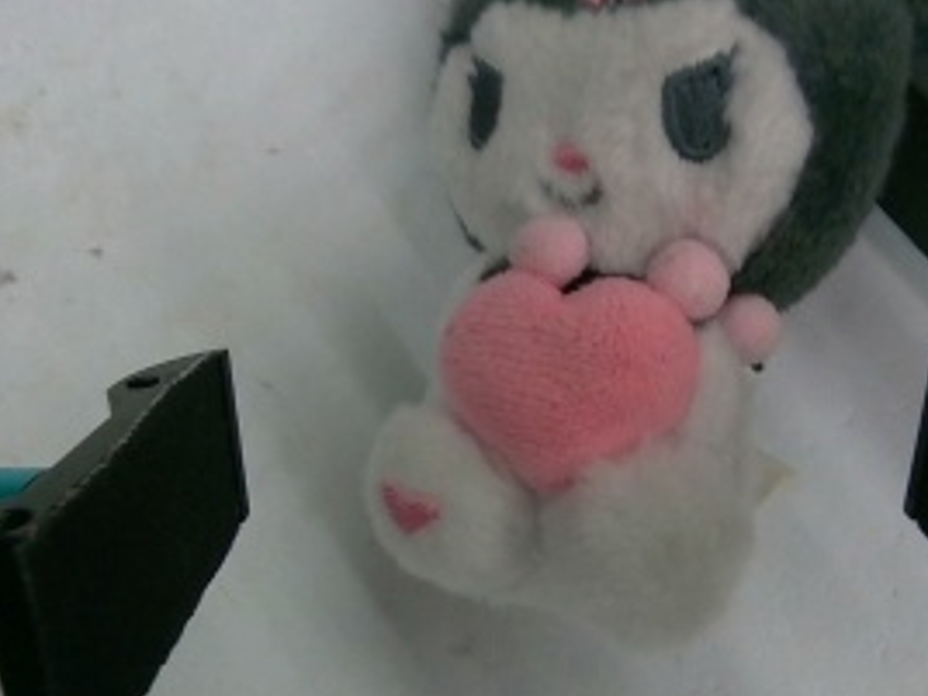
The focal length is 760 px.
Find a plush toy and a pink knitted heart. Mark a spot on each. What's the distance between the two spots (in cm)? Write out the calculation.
Plush toy: pixel (670, 84), depth ≈ 8.5 cm
Pink knitted heart: pixel (569, 365), depth ≈ 8.2 cm
Offset in the image plane ≈ 3.4 cm
Depth offset = 8.5 − 8.2 = 0.3 cm
Straight-line distance = √(offset in the image plane² + depth offset²) = √(3.4² + 0.3²) = 3.4 cm
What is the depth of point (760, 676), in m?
0.128
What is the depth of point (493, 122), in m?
0.097
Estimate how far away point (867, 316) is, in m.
0.136
